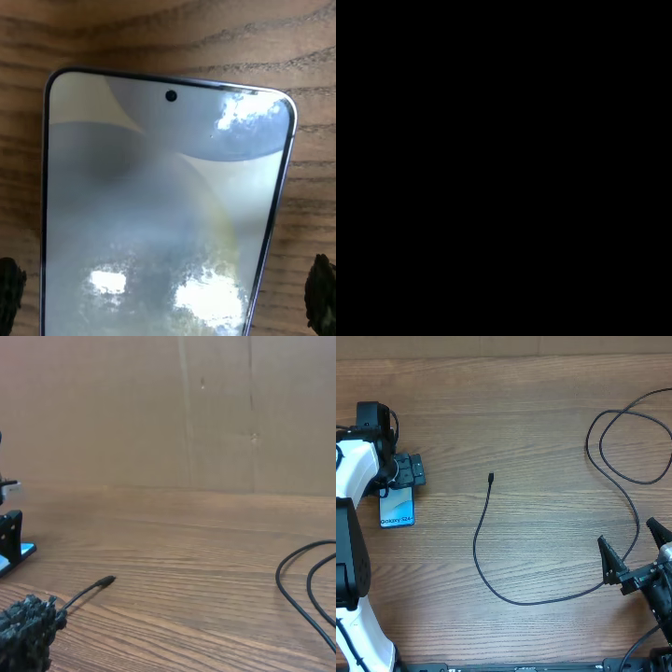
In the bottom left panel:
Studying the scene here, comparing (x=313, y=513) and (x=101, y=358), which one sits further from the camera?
(x=101, y=358)

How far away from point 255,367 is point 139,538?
377 millimetres

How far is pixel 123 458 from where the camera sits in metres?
0.770

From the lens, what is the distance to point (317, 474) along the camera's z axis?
0.564 meters

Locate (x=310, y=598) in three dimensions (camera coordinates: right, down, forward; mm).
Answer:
(168, 112, 340)

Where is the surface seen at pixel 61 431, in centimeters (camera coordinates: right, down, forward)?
(-27.6, -19.1, 83.2)

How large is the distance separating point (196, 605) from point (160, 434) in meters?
0.435

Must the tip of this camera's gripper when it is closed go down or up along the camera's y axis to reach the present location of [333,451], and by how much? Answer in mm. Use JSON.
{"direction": "up", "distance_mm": 133}

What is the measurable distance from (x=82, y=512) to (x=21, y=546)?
6.02 inches

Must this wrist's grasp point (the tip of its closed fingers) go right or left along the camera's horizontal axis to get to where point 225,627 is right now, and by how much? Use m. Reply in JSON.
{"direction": "right", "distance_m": 0.052}

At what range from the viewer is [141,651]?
0.319 m

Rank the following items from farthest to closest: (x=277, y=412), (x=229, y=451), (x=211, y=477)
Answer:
1. (x=211, y=477)
2. (x=229, y=451)
3. (x=277, y=412)

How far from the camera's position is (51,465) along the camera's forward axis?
2.957 feet

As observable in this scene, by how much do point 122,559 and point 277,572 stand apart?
23.5cm

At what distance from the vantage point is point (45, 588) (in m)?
0.450

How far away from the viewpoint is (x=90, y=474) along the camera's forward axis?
845mm

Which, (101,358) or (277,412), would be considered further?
(101,358)

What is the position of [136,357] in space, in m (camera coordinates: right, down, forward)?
(-0.064, -0.311, 0.648)

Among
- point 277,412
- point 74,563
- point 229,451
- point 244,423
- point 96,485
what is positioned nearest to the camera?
point 74,563

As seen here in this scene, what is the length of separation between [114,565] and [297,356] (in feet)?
1.531

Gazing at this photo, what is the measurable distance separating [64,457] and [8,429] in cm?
20.8

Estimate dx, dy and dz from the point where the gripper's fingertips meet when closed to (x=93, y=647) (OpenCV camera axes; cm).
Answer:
(-9.0, 12.0, 24.2)

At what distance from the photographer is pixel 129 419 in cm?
71.8

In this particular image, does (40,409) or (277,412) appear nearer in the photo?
(277,412)

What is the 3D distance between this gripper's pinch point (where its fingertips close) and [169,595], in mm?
305

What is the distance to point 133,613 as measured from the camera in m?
0.372

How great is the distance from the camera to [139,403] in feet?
2.261
